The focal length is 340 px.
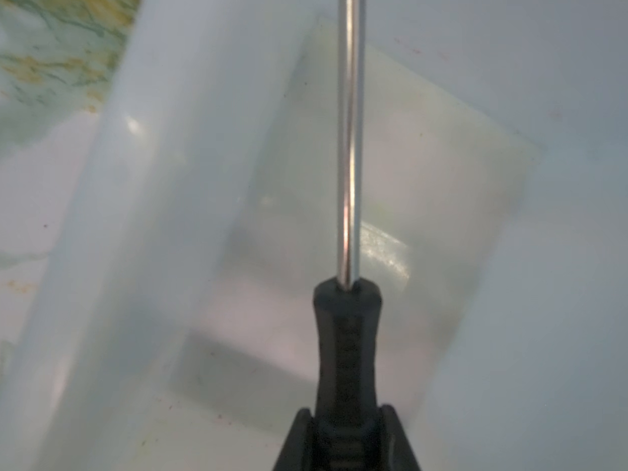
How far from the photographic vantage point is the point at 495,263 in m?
0.134

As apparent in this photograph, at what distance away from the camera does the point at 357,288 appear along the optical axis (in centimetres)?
7.5

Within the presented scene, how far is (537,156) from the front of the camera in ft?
0.424

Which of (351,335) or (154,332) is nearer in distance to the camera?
(351,335)

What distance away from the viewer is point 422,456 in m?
0.129

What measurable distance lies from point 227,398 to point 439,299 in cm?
9.4

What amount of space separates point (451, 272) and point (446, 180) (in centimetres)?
3.5

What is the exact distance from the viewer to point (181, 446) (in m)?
0.141

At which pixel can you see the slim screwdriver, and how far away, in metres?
(344, 348), 0.073 metres

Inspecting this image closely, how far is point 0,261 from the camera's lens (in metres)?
0.127

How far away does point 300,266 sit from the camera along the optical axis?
131 mm

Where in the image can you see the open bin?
(164,159)

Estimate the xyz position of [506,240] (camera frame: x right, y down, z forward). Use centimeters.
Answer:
(7.8, 0.2, 13.3)

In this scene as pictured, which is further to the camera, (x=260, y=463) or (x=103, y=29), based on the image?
(x=260, y=463)

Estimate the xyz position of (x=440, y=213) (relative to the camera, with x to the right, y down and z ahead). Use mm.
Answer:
(51, -8, 131)

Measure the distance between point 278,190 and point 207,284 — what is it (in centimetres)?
4.3

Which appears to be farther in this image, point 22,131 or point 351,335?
point 22,131

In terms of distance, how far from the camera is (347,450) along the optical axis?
0.245 ft

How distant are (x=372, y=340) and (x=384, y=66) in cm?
9.3
